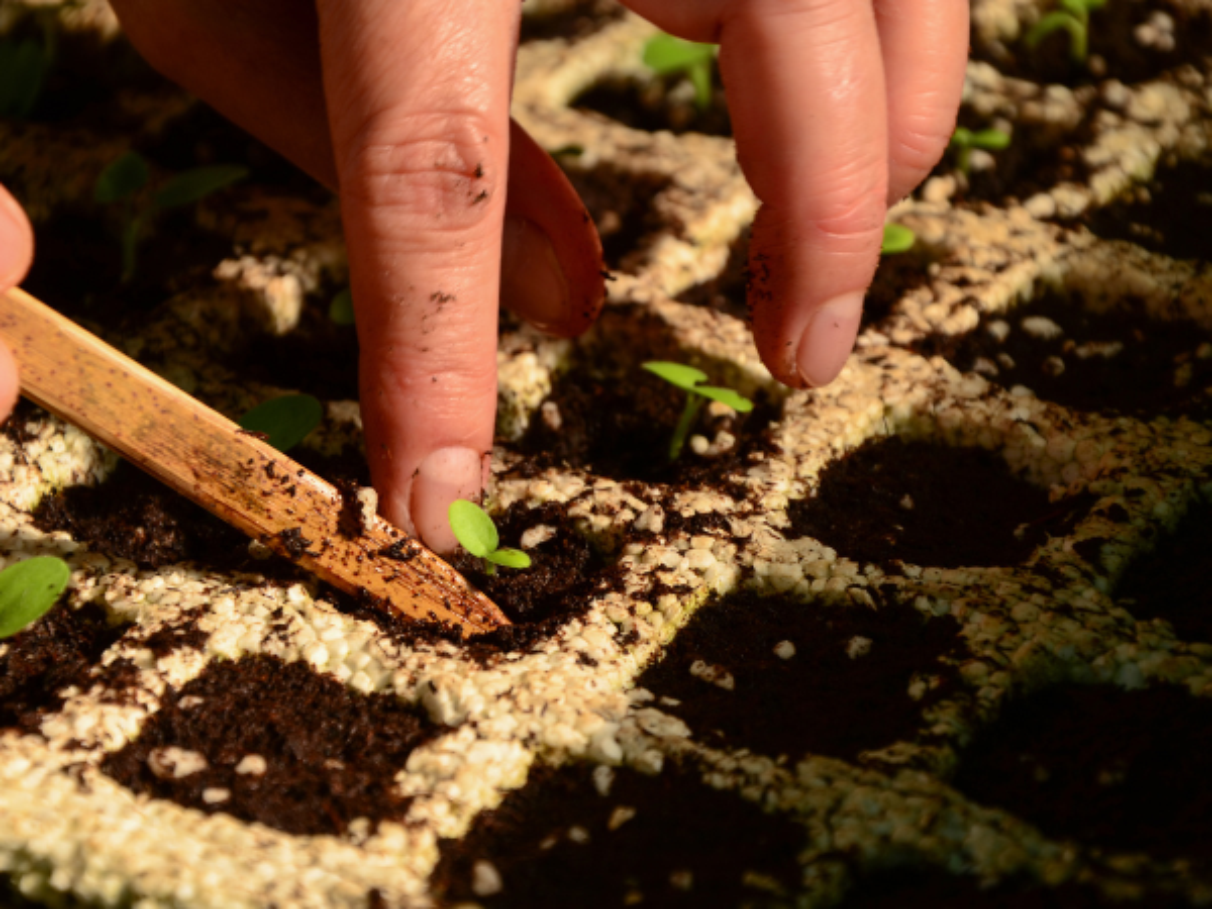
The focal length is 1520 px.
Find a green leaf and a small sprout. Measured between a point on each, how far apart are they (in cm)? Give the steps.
Green leaf: pixel (198, 184), depth ≈ 19.4 cm
Small sprout: pixel (160, 200), depth ≈ 19.5 cm
Gap in the image plane ≈ 0.5 cm
Depth gap = 19.5 − 19.4 = 0.1 cm
Distance = √(gap in the image plane² + depth gap²) = √(0.5² + 0.1²) = 0.5 cm
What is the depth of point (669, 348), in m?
0.192
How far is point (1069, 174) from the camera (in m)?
0.221
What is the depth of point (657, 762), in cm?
14.3
